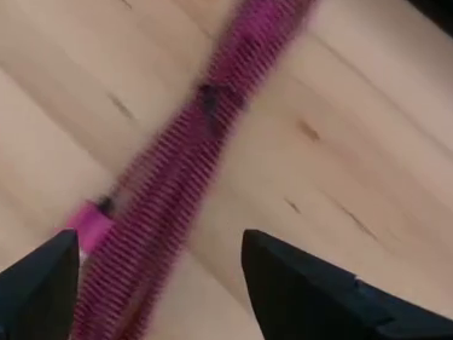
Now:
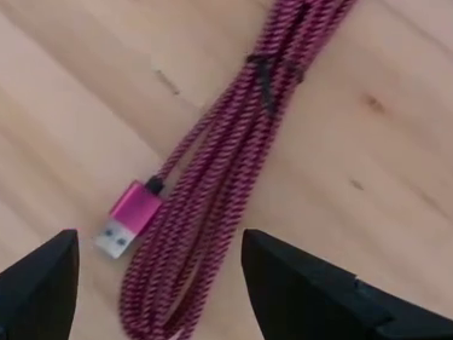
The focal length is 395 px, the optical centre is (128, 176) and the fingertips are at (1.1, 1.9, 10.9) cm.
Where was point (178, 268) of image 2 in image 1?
[126, 287]
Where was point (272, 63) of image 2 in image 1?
[221, 93]
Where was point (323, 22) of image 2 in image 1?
[266, 57]
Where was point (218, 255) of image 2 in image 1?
[164, 273]
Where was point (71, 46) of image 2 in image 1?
[27, 67]
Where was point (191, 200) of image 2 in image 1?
[141, 219]
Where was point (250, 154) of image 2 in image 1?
[198, 176]
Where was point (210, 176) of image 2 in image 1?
[159, 196]
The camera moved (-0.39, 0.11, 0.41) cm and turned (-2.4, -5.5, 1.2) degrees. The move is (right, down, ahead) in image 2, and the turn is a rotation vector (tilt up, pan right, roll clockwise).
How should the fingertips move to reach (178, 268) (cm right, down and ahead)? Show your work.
Same point in image 1: (126, 287)
Lens distortion: small
Without the rotation = (126, 287) rotated by (2.4, 5.5, -1.2) degrees = (166, 269)
Disparity in x = 166 − 178 = -12 px
Pixels from centre = 166 − 128 = 38 px
Depth = (focal length × move right − pixels from centre × move ahead) ÷ disparity = (395 × (-0.39) − 38 × 0.41) ÷ (-12) = (-154.05 − 15.58) ÷ (-12) = -169.63 ÷ (-12) = 14.1 cm
Right of the camera = (x − centre x) × depth ÷ focal length = (178 − 128) × 14.1 ÷ 395 = 1.8 cm
Down from the camera = (y − centre y) × depth ÷ focal length = (268 − 176) × 14.1 ÷ 395 = 3.3 cm
From the fingertips = (right, down, depth) − fingertips = (1.8, 3.3, 14.1) − (1.1, 1.9, 10.9) = (0.7, 1.4, 3.2) cm
Would the fingertips close on that exact spot? no
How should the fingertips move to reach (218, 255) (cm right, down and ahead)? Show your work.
Same point in image 1: (164, 273)
Lens distortion: small
Without the rotation = (164, 273) rotated by (2.4, 5.5, -1.2) degrees = (204, 256)
Disparity in x = 204 − 218 = -14 px
Pixels from centre = 204 − 128 = 76 px
Depth = (focal length × move right − pixels from centre × move ahead) ÷ disparity = (395 × (-0.39) − 76 × 0.41) ÷ (-14) = (-154.05 − 31.16) ÷ (-14) = -185.21 ÷ (-14) = 13.2 cm
Right of the camera = (x − centre x) × depth ÷ focal length = (218 − 128) × 13.2 ÷ 395 = 3.0 cm
Down from the camera = (y − centre y) × depth ÷ focal length = (255 − 176) × 13.2 ÷ 395 = 2.6 cm
From the fingertips = (right, down, depth) − fingertips = (3.0, 2.6, 13.2) − (1.1, 1.9, 10.9) = (1.9, 0.7, 2.3) cm
Would the fingertips close on that exact spot? no
